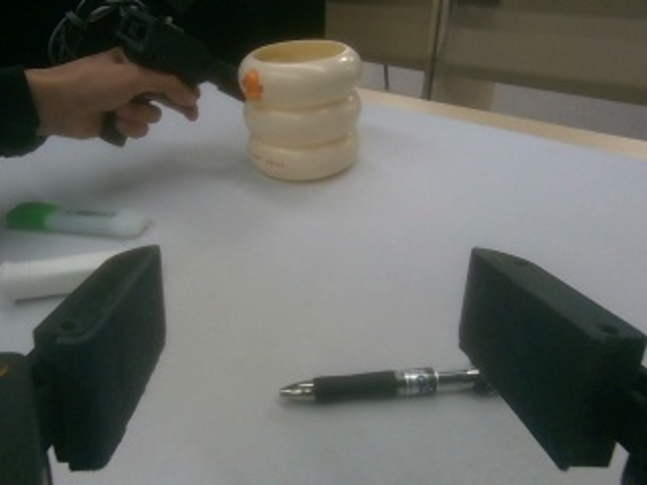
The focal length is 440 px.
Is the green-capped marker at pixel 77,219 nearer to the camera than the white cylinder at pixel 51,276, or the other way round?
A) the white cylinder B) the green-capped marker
A) the white cylinder
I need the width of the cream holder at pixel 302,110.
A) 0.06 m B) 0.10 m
B) 0.10 m
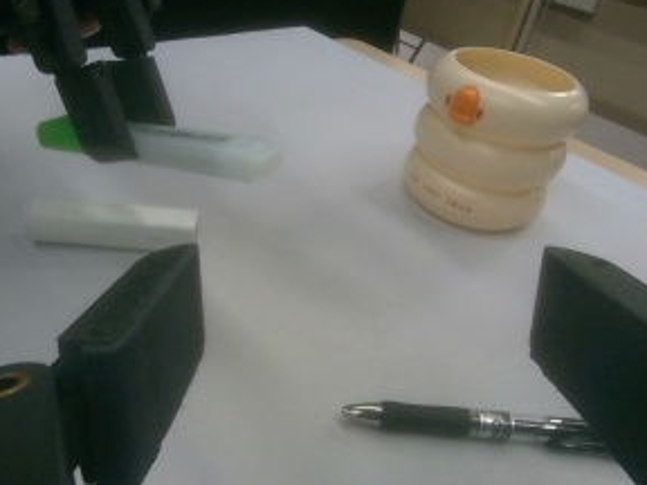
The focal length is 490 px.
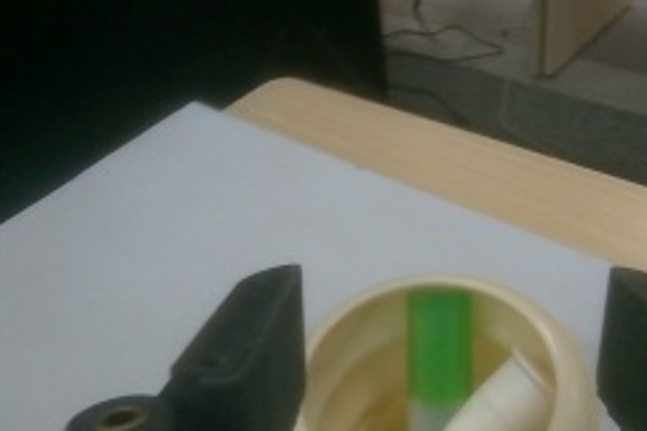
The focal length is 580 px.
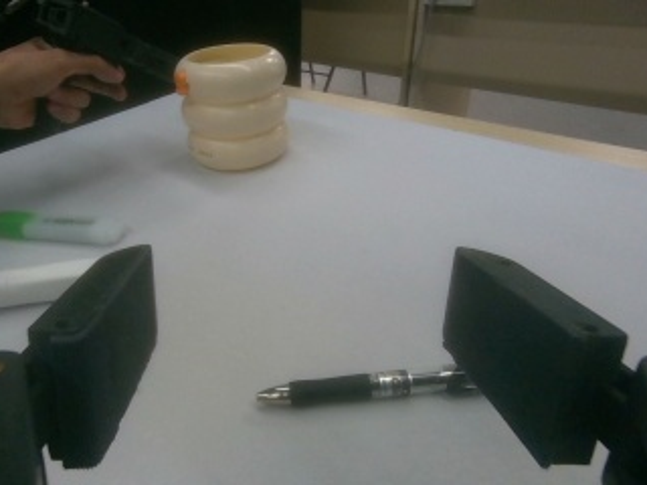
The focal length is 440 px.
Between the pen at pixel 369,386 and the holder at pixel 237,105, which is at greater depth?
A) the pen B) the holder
B) the holder
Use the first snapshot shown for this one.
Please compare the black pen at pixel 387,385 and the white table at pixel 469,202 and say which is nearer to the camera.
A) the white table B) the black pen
B) the black pen
